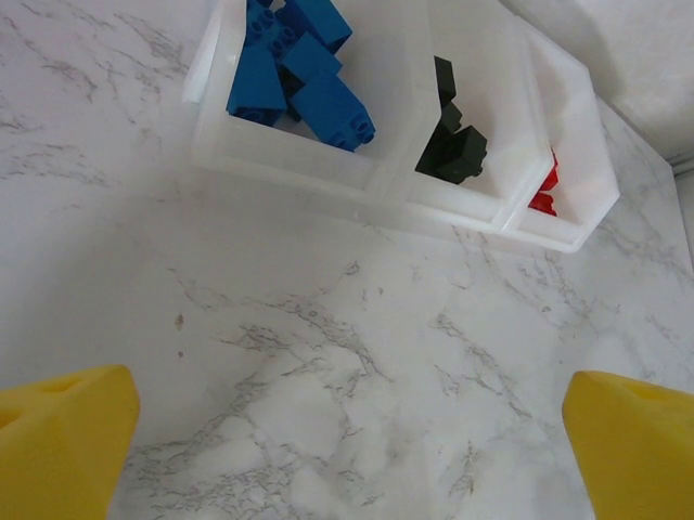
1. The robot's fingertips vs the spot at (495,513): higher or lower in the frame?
Higher.
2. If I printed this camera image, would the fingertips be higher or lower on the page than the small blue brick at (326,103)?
Lower.
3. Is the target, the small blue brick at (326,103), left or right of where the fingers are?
Left.
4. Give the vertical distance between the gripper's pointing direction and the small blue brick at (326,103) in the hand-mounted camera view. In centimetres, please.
2.9 cm up.
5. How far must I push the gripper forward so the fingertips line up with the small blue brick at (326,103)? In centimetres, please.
19.3 cm.
